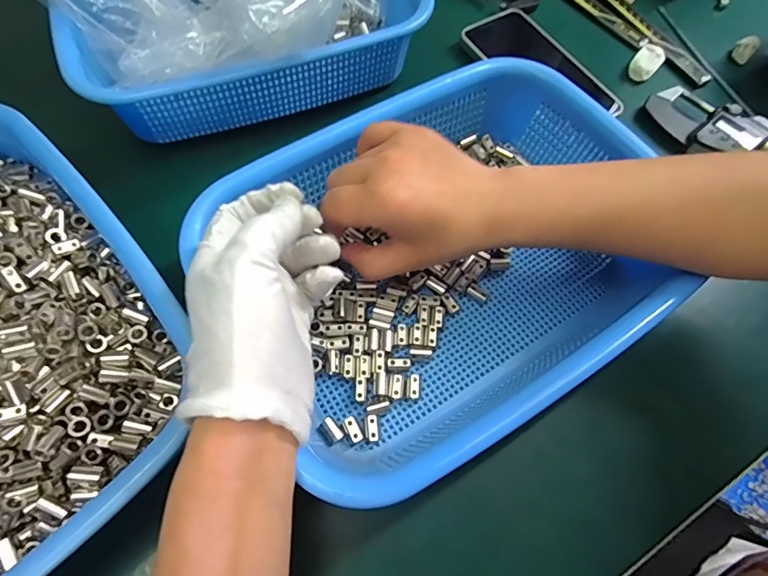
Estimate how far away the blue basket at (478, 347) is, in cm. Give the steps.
Endpoints: (301, 486), (698, 276)
Actual size ≈ 29.2 cm
Size in the image = √((698 − 301)² + (486 − 276)²) = 449 px
Focal length ≈ 450 px
Depth = focal length × actual size / size in the image = 450 × 29.2 / 449 = 29.3 cm
